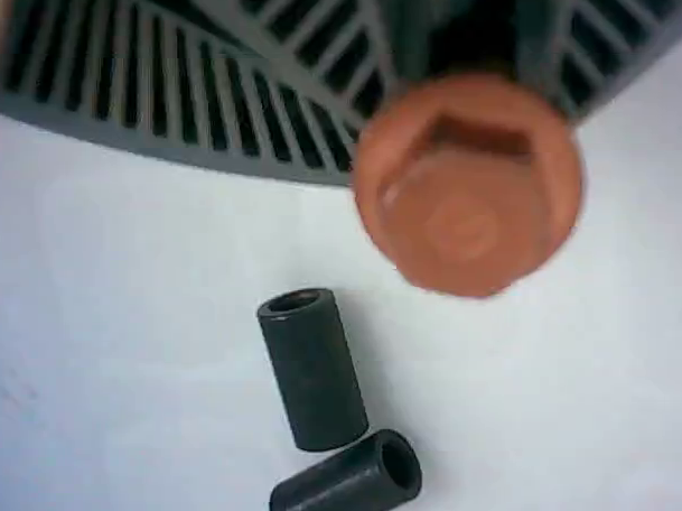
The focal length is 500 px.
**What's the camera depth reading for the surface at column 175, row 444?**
It's roughly 0.204 m from the lens.

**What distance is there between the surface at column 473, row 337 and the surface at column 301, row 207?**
I get 0.108 m.

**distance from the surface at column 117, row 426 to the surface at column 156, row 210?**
Looks like 0.100 m.

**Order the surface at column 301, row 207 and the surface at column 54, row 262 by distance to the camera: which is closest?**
The nearer one is the surface at column 54, row 262.

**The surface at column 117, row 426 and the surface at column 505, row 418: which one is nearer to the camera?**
Should be the surface at column 117, row 426.

